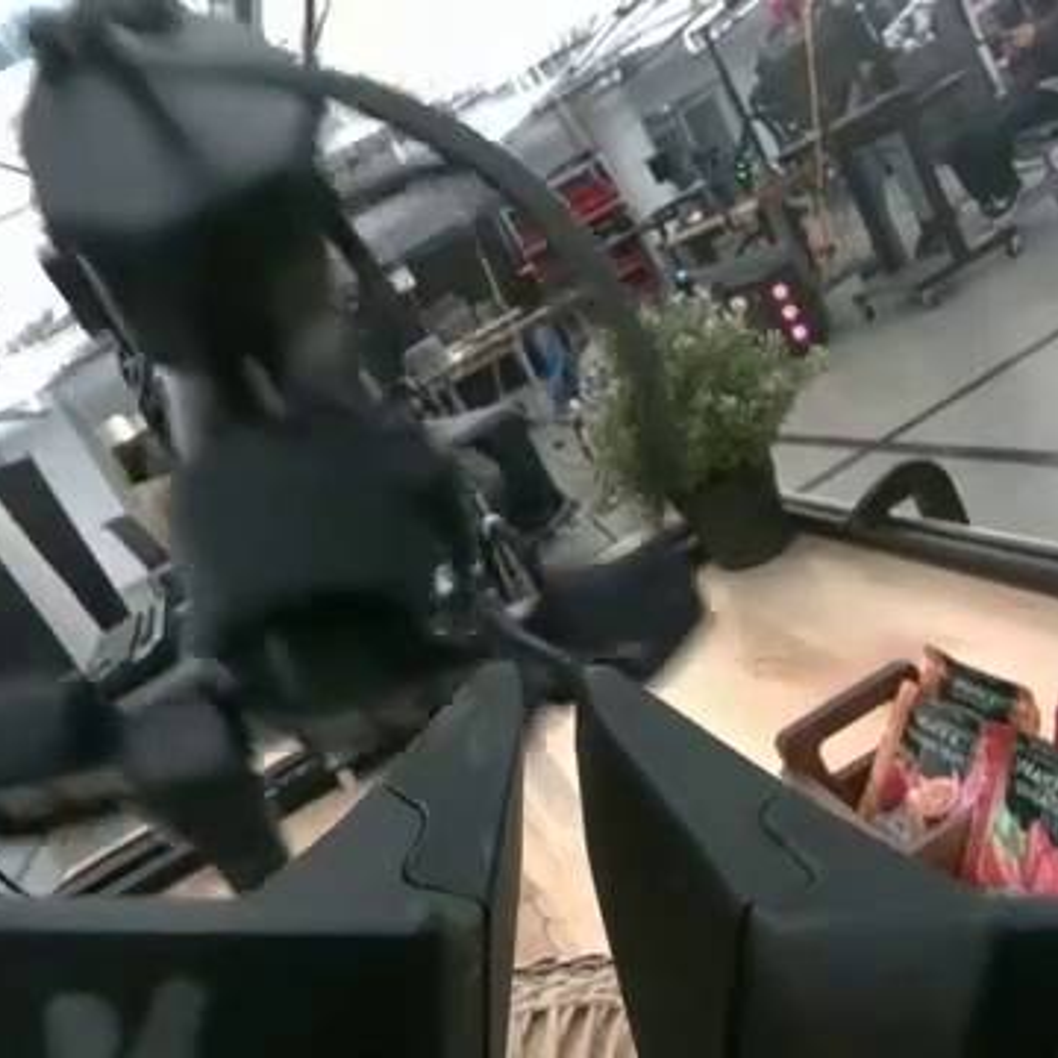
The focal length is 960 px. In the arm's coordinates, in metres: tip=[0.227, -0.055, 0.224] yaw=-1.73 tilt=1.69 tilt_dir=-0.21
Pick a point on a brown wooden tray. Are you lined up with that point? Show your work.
Brown wooden tray: pixel (853, 715)
Spot straight below the gripper: below the picture
Offset right in the picture ≈ 0.088 m
Offset up in the picture ≈ 0.279 m
Picture right, in the arm's axes = (cos(yaw), sin(yaw)) = (cos(-1.73), sin(-1.73)) = (-0.159, -0.987)
Picture up, in the arm's axes = (-sin(yaw), cos(yaw)) = (0.987, -0.159)
Move = offset right × picture right + offset up × picture up = 0.088 × (-0.159, -0.987) + 0.279 × (0.987, -0.159) = (0.261, -0.131) m
Target = tip + move = (0.227, -0.055) + (0.261, -0.131) = (0.488, -0.186) m
Length of the move = √(0.261² + (-0.131)²) = 0.292 m
Lined up (within 0.02 m)? 0.292 ≥ 0.02, so no
